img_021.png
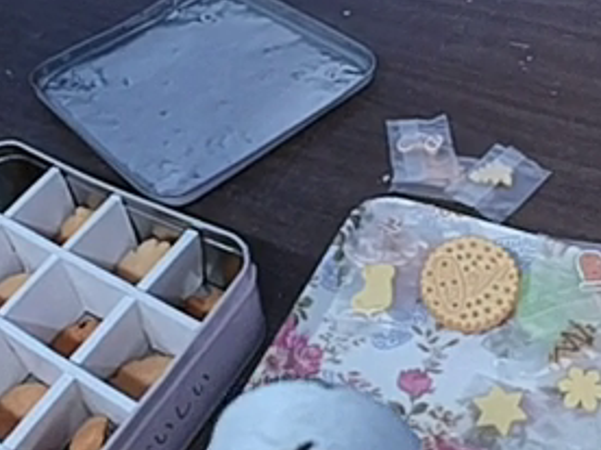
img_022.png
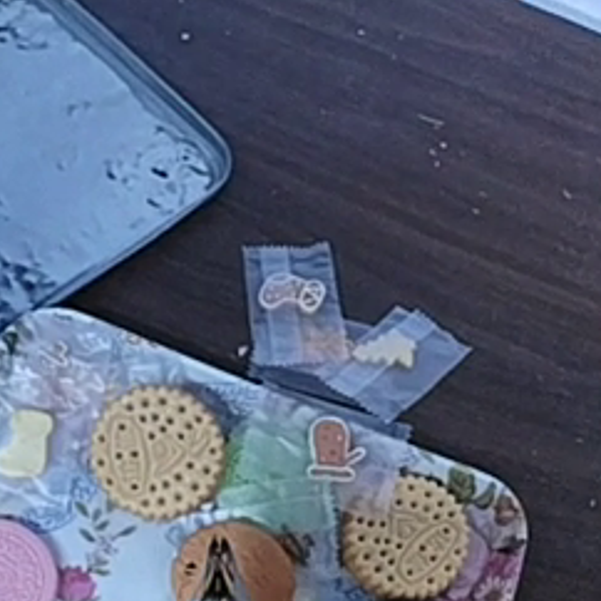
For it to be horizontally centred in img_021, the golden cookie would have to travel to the left.
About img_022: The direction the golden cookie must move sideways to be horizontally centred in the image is right.
